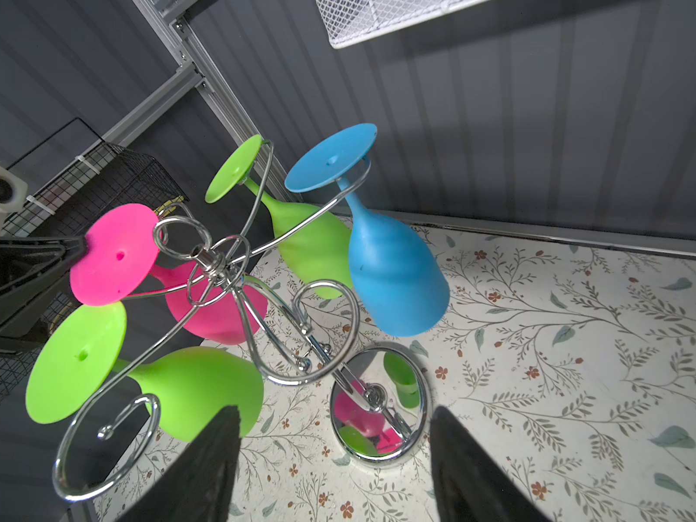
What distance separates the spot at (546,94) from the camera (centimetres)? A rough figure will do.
The depth is 35 centimetres.
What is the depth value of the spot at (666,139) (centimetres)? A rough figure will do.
The camera is 33 centimetres from the spot at (666,139).
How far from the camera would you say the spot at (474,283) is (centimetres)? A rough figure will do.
47 centimetres or so.
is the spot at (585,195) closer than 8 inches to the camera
no
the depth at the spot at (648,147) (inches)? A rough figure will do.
About 14 inches.
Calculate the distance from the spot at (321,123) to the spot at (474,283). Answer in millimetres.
approx 392 millimetres
